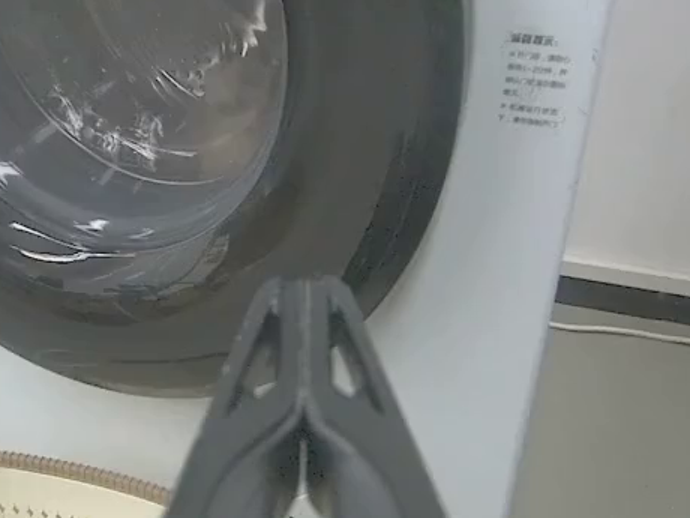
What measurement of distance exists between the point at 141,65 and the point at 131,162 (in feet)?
0.252

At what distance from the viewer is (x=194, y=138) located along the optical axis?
0.489 metres

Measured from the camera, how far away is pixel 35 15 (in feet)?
1.574

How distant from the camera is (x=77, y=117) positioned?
1.692 feet

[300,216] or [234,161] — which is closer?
[300,216]

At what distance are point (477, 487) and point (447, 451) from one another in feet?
0.120

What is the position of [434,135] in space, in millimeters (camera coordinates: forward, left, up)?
(346, -41, 57)

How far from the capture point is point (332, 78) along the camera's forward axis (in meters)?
0.361

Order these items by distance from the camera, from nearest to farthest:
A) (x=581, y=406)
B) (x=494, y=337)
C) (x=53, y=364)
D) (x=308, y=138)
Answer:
(x=308, y=138)
(x=494, y=337)
(x=53, y=364)
(x=581, y=406)

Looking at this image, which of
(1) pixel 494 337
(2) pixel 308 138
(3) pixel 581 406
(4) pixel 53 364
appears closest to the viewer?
(2) pixel 308 138

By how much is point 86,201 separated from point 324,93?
258mm

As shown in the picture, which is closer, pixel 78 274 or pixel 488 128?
pixel 488 128

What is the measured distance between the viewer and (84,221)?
535mm

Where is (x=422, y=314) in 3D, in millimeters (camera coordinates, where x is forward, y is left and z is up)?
(460, -47, -34)

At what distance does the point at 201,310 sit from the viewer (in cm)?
45.3

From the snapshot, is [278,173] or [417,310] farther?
[417,310]

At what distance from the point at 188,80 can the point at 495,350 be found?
0.258 metres

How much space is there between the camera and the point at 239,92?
1.501ft

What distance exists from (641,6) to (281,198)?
24.59 inches

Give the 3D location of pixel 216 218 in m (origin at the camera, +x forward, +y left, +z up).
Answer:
(0.484, 0.086, 0.027)

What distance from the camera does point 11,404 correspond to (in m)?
0.634

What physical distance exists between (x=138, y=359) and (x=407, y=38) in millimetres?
284

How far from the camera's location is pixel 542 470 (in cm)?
78.7
